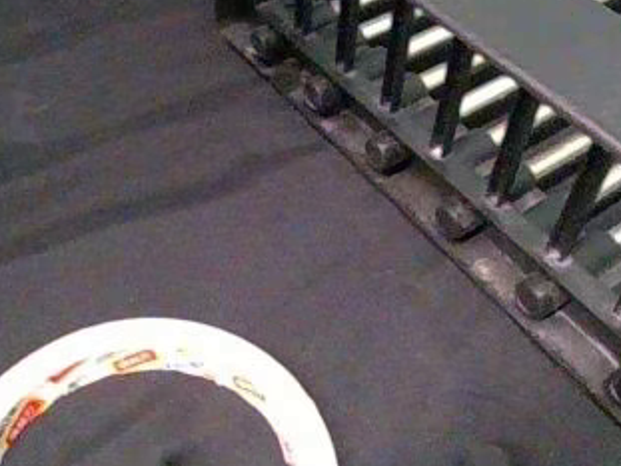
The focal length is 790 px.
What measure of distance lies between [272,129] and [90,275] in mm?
79

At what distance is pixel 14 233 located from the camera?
234 millimetres

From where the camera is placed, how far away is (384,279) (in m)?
0.226

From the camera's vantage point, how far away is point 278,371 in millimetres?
195

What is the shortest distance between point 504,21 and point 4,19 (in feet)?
0.711

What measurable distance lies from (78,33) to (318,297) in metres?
0.151

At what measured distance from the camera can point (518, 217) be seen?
8.31 inches

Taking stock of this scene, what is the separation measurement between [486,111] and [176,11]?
129 mm

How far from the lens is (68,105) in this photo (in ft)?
0.888

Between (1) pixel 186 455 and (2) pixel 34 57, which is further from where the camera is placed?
(2) pixel 34 57

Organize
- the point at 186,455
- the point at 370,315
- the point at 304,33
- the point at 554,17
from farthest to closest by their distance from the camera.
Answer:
1. the point at 304,33
2. the point at 370,315
3. the point at 186,455
4. the point at 554,17

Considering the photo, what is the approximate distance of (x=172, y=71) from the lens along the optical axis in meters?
0.283

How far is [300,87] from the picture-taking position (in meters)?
0.270

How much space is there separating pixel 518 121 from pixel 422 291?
0.184ft

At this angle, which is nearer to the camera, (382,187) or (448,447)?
(448,447)

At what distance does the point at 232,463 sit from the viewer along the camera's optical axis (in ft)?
0.621

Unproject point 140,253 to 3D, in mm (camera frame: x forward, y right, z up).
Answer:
(230, -50, -6)

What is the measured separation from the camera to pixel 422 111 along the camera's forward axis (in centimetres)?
24.1

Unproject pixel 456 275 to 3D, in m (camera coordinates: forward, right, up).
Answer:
(0.227, 0.042, -0.012)

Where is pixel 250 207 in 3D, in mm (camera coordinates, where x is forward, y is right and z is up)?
(242, -19, 8)

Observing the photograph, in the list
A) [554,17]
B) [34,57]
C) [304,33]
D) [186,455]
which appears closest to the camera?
[554,17]

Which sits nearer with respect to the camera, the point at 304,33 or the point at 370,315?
the point at 370,315
